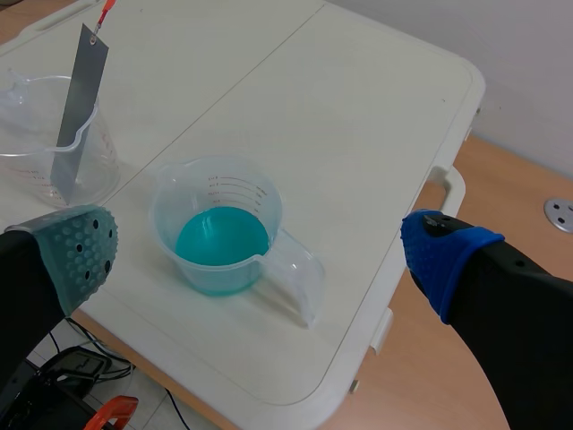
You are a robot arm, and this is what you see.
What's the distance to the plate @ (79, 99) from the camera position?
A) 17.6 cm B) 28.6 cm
B)
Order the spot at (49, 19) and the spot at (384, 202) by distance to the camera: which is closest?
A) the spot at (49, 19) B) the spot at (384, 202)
B)
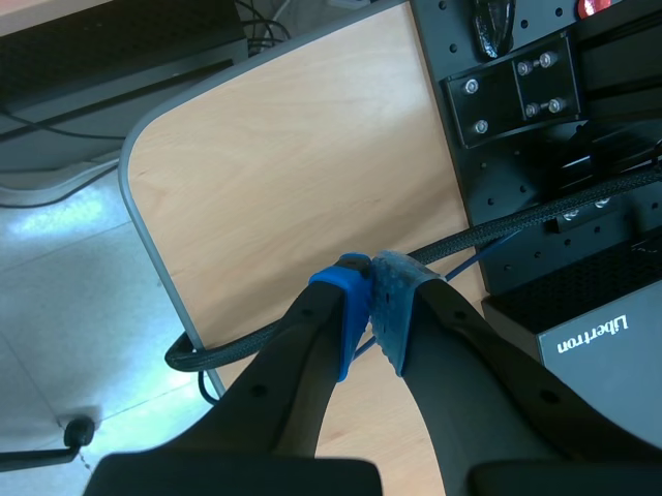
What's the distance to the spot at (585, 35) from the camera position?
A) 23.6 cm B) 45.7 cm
A)
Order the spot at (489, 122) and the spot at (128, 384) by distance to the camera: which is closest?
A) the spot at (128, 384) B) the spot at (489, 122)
B)
